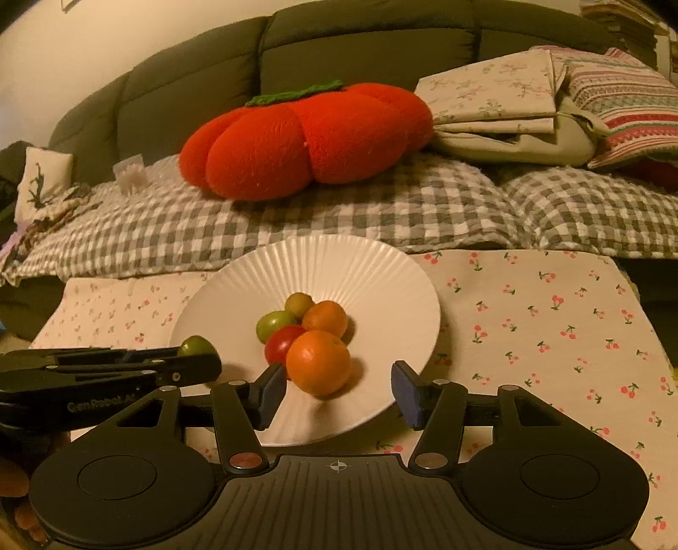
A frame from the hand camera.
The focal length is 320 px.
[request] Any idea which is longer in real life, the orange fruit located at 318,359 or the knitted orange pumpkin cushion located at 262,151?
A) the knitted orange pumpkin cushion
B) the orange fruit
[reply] A
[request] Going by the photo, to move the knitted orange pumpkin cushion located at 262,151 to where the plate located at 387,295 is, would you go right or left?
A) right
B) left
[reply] A
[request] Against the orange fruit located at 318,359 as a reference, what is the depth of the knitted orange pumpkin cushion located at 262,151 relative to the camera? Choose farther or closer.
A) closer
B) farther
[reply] B
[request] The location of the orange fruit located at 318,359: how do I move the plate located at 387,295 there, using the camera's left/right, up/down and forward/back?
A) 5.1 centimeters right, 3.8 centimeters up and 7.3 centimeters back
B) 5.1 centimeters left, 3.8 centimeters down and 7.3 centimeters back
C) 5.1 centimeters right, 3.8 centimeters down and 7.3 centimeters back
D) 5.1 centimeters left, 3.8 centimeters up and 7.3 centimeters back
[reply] B
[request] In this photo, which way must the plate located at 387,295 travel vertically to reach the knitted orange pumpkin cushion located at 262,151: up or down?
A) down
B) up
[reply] B
